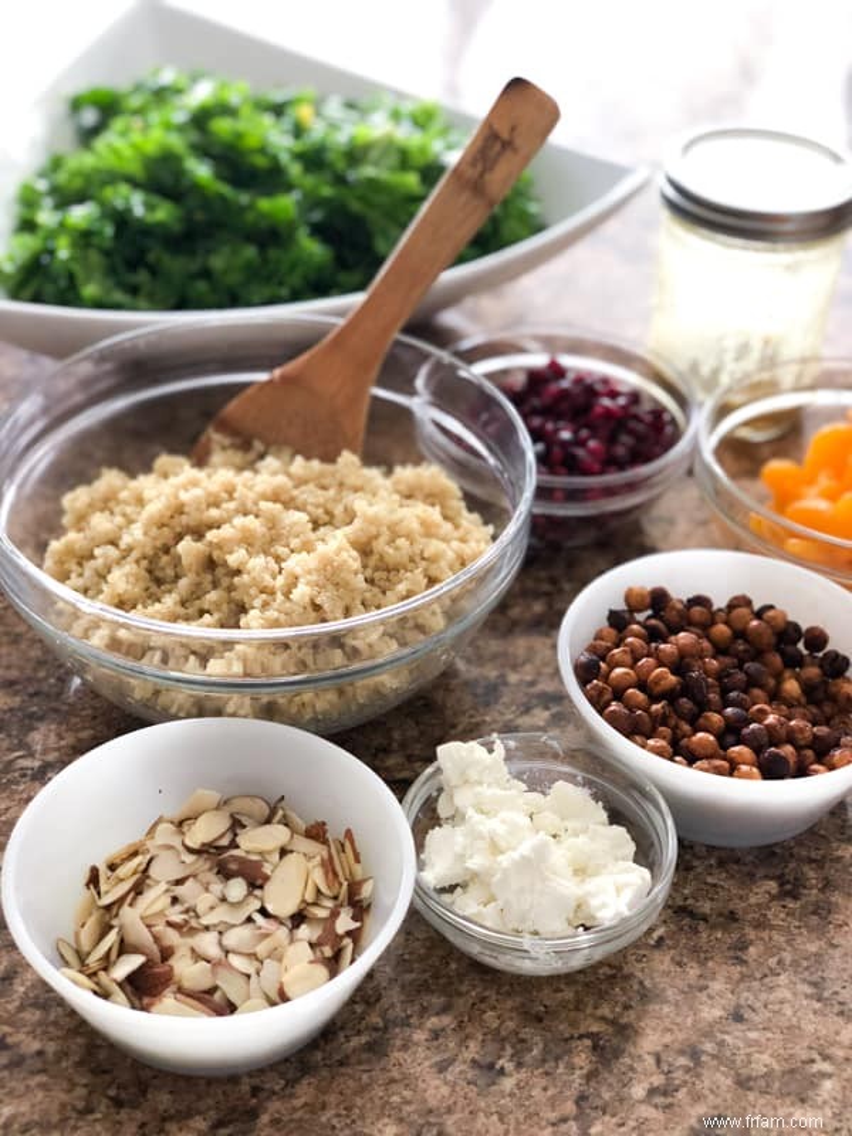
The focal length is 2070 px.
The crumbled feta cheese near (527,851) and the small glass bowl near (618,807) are 6.6 cm apart.
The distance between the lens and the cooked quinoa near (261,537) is 80.2 cm.
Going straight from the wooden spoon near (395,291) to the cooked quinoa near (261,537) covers 14.1 cm.
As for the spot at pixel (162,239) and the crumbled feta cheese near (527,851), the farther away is the spot at pixel (162,239).
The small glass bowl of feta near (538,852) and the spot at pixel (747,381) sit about 32.1 cm from each other.
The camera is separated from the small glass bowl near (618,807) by 76.6 cm.
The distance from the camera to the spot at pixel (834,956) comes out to 74.9 cm.
